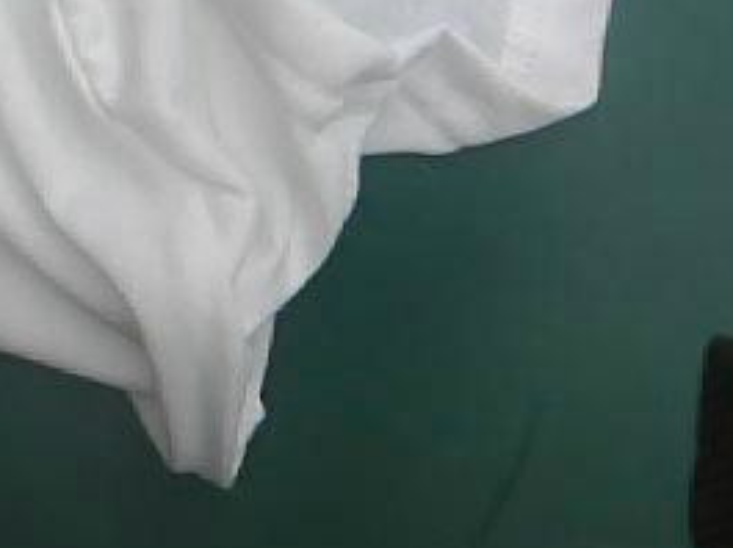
<question>Looking at this photo, what's the depth of point 6,103?
(A) 24.6 cm (B) 12.0 cm</question>
<answer>A</answer>
<question>Say how far point 6,103 is from point 125,532.
(A) 5.8 cm (B) 13.8 cm (C) 8.9 cm (D) 21.3 cm</question>
<answer>C</answer>
<question>Point 598,543 to point 139,336, how far?
(A) 10.0 cm (B) 5.2 cm</question>
<answer>A</answer>
<question>Is point 70,383 more distant from the camera than 50 cm?
(A) Yes (B) No</question>
<answer>B</answer>
<question>Please verify whether the lens is less than 70 cm from point 598,543.
(A) Yes (B) No</question>
<answer>A</answer>
